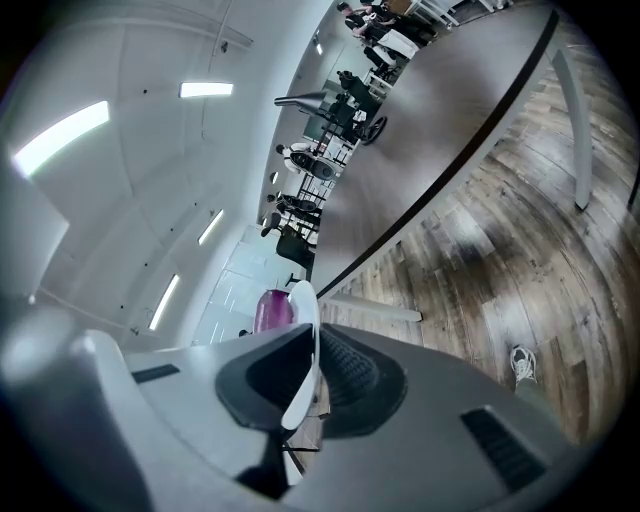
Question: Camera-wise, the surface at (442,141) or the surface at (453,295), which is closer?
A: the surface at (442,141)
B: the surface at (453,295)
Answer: A: the surface at (442,141)

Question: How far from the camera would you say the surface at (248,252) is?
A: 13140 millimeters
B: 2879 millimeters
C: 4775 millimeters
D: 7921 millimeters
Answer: C: 4775 millimeters

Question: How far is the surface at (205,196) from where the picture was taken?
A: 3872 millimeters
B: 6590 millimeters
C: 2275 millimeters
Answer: A: 3872 millimeters

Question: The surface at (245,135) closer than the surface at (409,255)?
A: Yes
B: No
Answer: B: No

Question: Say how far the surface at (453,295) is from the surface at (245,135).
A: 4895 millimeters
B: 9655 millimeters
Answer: A: 4895 millimeters

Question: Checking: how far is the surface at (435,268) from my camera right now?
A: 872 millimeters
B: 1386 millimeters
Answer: A: 872 millimeters

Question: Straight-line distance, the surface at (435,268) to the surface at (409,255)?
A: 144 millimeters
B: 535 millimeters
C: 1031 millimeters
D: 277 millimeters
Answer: D: 277 millimeters

